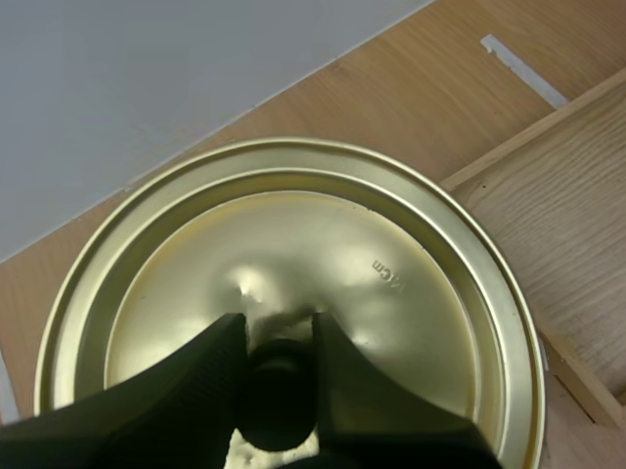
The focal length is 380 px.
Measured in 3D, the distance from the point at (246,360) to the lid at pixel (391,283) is 5.8 cm.
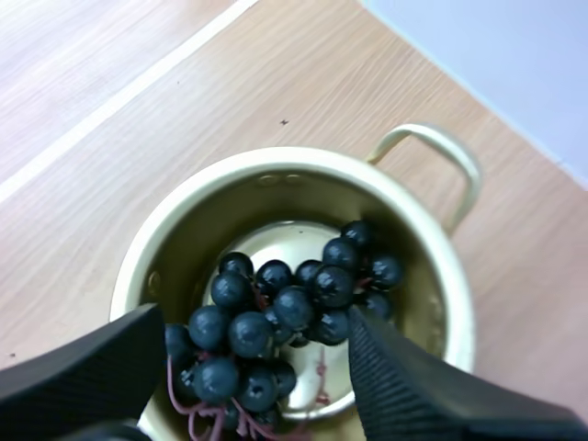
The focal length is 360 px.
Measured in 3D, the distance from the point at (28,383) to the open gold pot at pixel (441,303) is 14.9 cm.
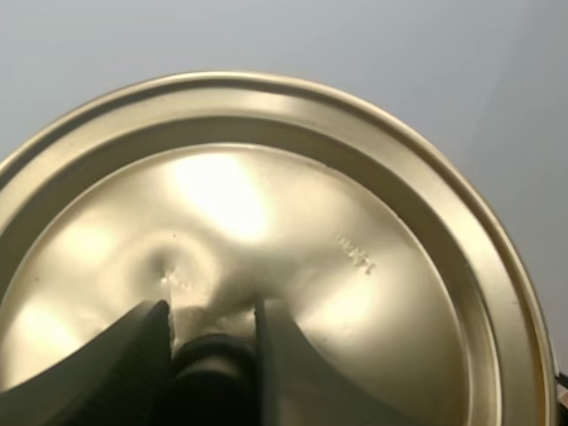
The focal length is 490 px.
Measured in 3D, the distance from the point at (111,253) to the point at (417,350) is 9.2 cm.
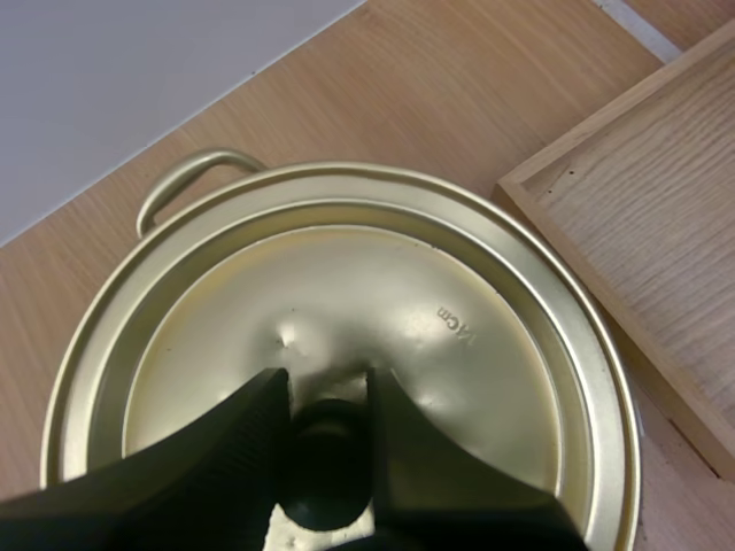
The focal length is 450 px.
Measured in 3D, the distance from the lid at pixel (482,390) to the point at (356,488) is 5.0 cm.
